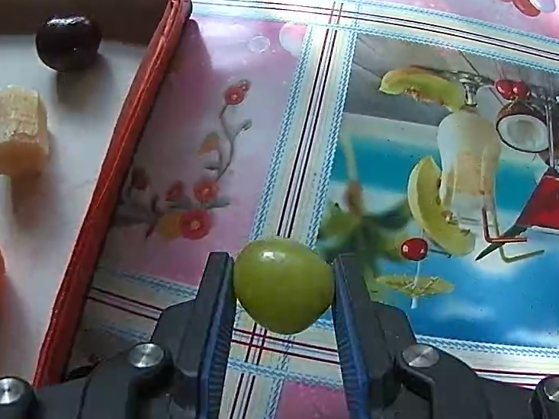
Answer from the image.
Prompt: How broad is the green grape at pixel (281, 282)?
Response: ~25 mm.

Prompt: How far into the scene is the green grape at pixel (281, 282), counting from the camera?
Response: ~109 mm.

